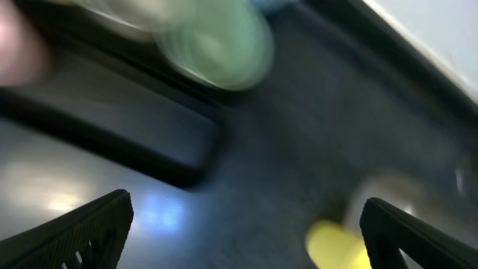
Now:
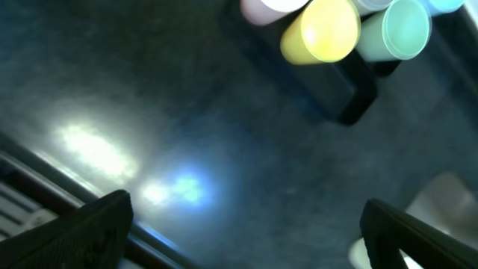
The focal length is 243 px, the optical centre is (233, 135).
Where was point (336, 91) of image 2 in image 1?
[181, 127]
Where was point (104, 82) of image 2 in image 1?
out of view
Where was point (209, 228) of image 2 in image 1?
out of view
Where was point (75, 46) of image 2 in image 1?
out of view
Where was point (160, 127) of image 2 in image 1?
out of view
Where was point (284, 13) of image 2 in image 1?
out of view
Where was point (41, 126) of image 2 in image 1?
out of view
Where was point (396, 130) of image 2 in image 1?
[289, 144]
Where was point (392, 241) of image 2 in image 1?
on the gripper
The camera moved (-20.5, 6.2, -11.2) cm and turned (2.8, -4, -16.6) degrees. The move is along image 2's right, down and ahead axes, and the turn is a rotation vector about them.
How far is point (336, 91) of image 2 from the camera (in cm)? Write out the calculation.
Match in image 1: (181, 127)
Lens distortion: small
Without the rotation = (181, 127) rotated by (-2.8, 4, 16.6) degrees = (201, 127)
Disparity in x = 201 - 336 = -135 px
Pixels from centre = 201 - 233 = -32 px
Depth = (focal length * move right - pixels from centre * move ahead) / disparity = (243 * (-20.5) - (-32) * (-11.2)) / (-135) = (-4981.5 - 358.4) / (-135) = -5339.9 / (-135) = 39.6 cm
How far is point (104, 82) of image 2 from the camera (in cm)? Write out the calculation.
Match in image 1: out of view, so can't triangulate
Estimated depth ~ 30.5 cm
